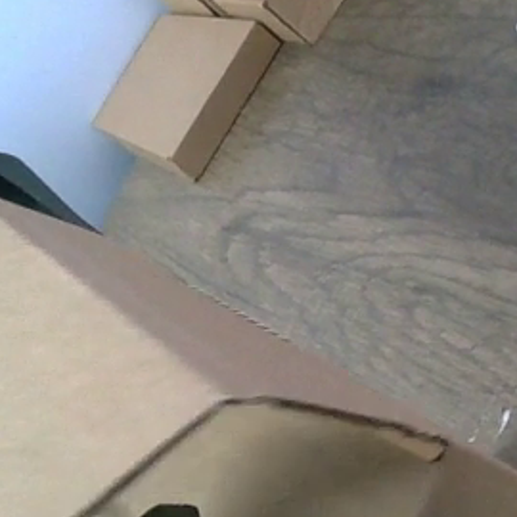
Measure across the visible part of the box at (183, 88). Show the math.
Physical size ≈ 13.6 cm
Opposite edges: (142, 155), (226, 20)
Apparent size = √((226 - 142)² + (155 - 20)²) = 159 px
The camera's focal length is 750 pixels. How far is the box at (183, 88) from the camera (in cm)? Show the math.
Distance = focal length · physical size / apparent size = 750 · 13.6 / 159 = 64.2 cm
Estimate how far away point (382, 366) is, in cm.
39.3
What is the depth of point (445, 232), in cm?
40.6
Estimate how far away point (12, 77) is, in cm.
69.4
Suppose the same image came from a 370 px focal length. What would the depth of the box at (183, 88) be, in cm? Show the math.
Distance = focal length · physical size / apparent size = 370 · 13.6 / 159 = 31.6 cm
